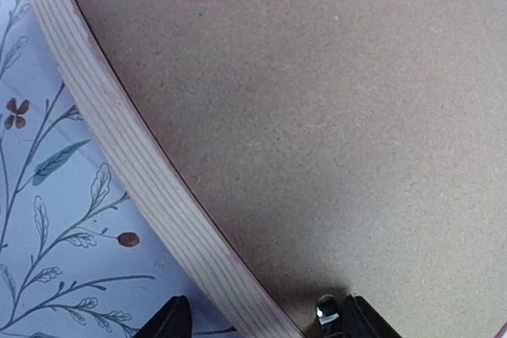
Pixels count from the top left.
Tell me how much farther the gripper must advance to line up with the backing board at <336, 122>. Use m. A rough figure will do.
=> approximately 0.03 metres
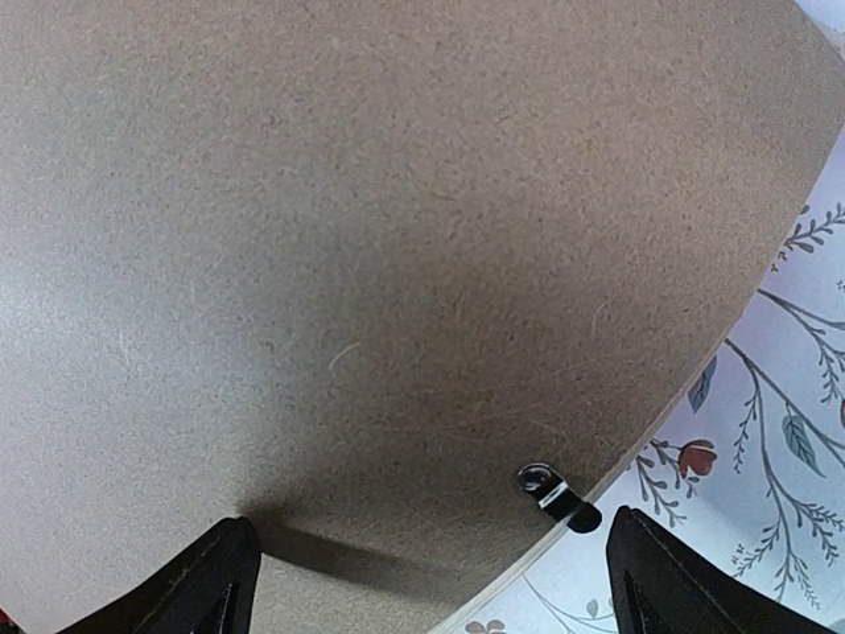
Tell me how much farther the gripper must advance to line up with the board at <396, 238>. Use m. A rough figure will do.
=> approximately 0.01 metres
